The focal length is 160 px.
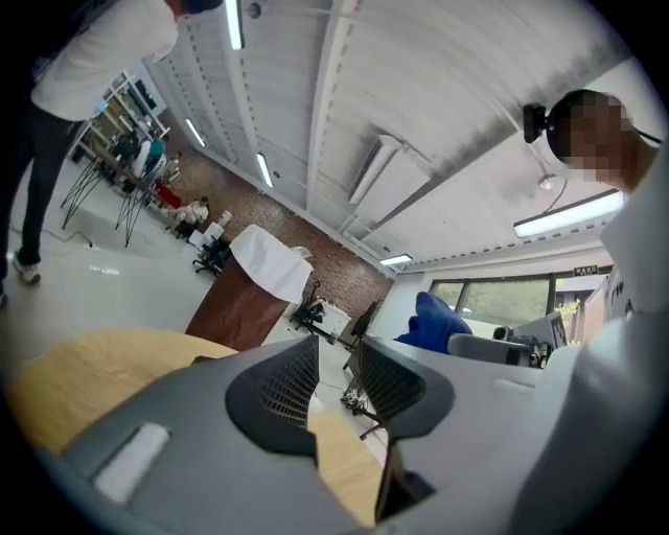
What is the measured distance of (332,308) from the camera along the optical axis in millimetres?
3823

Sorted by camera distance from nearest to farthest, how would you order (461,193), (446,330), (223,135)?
1. (446,330)
2. (461,193)
3. (223,135)

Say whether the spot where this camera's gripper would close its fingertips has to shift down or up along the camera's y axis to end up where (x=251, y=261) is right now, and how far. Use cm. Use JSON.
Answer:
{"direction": "up", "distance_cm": 5.4}

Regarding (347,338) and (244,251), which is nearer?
(244,251)

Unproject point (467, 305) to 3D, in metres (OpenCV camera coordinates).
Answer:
(2.464, 0.823, 2.399)

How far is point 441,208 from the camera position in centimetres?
209.4

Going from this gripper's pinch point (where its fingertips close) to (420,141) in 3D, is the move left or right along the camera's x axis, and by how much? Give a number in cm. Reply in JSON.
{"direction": "right", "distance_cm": 96.6}

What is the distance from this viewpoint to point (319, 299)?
12.111 feet

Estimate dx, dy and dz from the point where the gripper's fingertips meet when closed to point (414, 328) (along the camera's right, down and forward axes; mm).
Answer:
(70, 13, 31)

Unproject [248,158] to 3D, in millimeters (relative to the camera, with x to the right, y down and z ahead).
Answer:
(-2523, -2978, 3691)

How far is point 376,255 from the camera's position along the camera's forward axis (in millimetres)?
4584

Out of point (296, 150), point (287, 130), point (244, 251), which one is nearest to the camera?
point (244, 251)

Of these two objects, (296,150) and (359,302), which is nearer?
(296,150)

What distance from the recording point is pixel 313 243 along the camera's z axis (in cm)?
441.1

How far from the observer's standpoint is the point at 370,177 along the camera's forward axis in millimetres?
2008

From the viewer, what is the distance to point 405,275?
4441mm

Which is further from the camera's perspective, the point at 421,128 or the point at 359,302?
the point at 359,302

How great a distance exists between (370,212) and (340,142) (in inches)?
50.12

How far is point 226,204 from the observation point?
12.887 feet

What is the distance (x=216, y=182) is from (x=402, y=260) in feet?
18.851

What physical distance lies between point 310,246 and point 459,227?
3518 millimetres

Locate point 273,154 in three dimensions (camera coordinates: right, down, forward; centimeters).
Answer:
(-147.8, -253.8, 313.3)

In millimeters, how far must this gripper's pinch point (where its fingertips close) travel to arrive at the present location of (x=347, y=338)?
4440

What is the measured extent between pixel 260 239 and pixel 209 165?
5811 mm

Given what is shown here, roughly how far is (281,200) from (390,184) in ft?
11.512

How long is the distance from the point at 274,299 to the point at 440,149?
86.47 inches

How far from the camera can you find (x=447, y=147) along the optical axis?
129.9cm
